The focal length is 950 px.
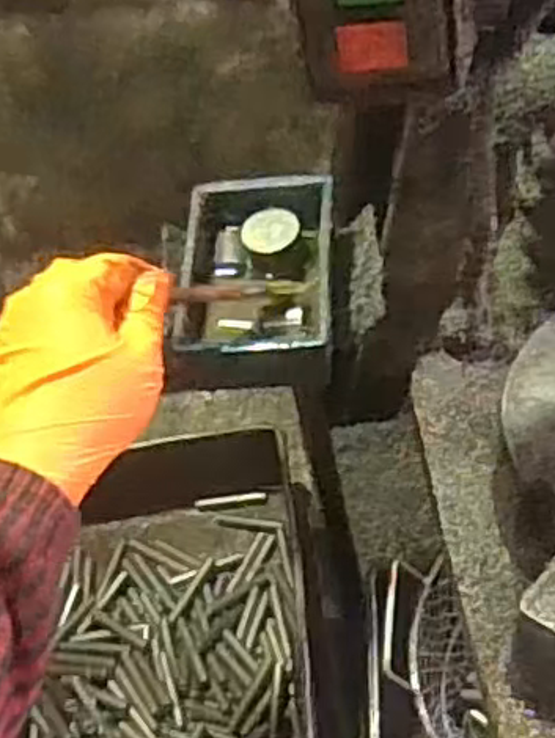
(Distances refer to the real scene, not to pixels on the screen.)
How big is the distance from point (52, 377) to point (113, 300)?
5.5 centimetres

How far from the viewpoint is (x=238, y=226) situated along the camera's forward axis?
0.683m

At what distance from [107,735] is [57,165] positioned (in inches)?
36.19

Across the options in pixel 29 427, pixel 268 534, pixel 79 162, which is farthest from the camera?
pixel 79 162

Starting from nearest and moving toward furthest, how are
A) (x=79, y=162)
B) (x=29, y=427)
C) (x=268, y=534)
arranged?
1. (x=29, y=427)
2. (x=268, y=534)
3. (x=79, y=162)

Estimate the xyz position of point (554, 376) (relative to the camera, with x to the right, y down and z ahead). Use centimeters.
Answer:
(15.2, 0.4, 51.8)

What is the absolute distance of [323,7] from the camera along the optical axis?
1.098 ft

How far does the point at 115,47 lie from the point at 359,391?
555 millimetres

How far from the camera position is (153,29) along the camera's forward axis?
4.360 ft

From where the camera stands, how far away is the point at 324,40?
342mm

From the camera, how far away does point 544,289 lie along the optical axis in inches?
26.66

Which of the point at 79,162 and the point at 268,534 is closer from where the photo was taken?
the point at 268,534

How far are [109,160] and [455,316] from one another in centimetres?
98.6

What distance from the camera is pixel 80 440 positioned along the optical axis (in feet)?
1.507

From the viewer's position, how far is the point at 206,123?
142.2 cm

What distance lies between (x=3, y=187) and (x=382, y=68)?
4.105 feet

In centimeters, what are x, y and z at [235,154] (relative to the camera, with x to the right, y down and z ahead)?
(-5.6, -30.2, 144.7)

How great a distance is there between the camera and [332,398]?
1248 mm

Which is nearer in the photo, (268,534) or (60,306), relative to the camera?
(60,306)

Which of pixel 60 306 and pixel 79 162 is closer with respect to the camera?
pixel 60 306

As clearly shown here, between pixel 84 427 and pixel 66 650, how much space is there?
0.522 metres

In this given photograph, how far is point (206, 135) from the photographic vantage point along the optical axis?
1438 millimetres

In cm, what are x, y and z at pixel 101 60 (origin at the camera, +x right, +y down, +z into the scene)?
(-22.7, -40.0, 136.3)
